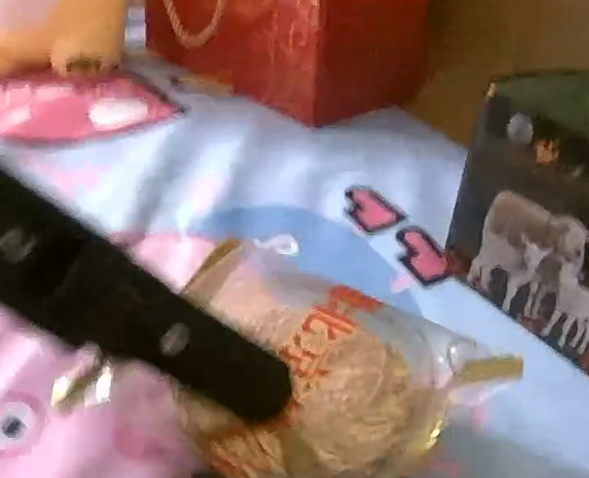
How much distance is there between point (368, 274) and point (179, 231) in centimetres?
8.5

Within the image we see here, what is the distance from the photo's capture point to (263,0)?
36.9 centimetres

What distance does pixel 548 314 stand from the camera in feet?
0.72

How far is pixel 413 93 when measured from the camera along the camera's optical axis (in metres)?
0.42

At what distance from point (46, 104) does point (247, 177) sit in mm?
175

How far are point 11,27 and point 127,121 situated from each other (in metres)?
0.14

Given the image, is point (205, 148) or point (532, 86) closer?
point (532, 86)

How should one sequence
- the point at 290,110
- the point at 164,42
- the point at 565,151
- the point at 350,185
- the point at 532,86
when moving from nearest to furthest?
the point at 565,151, the point at 532,86, the point at 350,185, the point at 290,110, the point at 164,42

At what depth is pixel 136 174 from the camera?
312 mm

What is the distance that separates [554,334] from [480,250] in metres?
0.04

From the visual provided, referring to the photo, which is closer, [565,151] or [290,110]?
[565,151]

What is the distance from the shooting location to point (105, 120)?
0.38m

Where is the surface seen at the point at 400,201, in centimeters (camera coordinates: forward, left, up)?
(30.6, -5.2, 1.9)

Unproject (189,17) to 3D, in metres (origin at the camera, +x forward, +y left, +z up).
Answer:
(0.429, 0.075, 0.164)

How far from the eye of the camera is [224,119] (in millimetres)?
375

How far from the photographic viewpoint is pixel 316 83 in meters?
0.37

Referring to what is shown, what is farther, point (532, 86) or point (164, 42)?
point (164, 42)

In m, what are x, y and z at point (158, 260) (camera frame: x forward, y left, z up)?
(0.254, 0.057, -0.008)

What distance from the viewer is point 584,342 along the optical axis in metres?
0.21

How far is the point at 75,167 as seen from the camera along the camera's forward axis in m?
0.32

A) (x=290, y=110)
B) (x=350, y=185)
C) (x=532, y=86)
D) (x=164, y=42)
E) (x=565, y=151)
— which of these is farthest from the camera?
(x=164, y=42)

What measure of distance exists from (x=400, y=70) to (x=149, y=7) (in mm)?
204

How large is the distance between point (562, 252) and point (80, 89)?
1.130 feet
